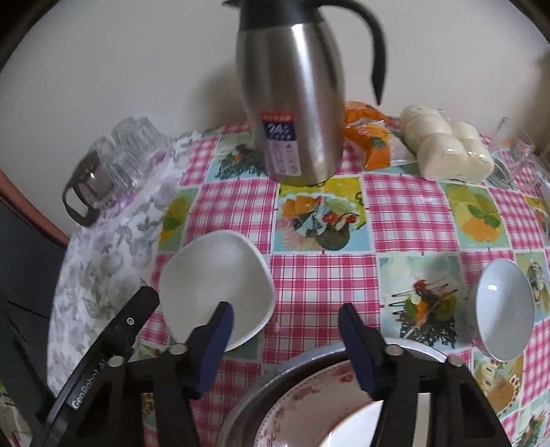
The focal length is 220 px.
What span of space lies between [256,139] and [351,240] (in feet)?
0.564

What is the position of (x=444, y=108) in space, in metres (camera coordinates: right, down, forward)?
(0.357, -0.263, 0.327)

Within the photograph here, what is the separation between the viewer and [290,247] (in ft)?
0.848

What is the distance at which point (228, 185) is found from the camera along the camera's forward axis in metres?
0.332

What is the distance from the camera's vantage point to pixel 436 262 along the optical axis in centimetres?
21.2

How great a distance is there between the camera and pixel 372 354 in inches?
2.62

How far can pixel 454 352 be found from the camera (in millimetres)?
153

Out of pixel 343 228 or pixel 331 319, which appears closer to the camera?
pixel 331 319

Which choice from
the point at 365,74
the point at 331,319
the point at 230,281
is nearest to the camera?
the point at 331,319

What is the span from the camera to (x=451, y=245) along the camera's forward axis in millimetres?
217

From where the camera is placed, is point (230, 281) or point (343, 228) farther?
point (343, 228)

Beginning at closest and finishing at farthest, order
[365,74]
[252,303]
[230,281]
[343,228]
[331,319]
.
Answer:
[252,303], [331,319], [230,281], [343,228], [365,74]

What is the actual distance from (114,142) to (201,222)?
0.330m

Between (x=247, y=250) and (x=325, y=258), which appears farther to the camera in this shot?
(x=325, y=258)

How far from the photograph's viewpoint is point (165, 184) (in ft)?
1.212

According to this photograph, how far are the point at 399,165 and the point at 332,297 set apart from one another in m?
0.227

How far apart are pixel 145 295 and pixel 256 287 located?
97mm

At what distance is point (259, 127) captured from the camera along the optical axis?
0.243 m

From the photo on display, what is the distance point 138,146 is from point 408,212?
46.7cm

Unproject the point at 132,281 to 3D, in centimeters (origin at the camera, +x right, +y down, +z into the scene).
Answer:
(-21.3, 8.0, 27.5)

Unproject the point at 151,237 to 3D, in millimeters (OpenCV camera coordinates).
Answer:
(-194, 17, 311)

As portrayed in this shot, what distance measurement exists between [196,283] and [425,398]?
26.0 centimetres

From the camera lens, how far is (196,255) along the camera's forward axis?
21.8 centimetres
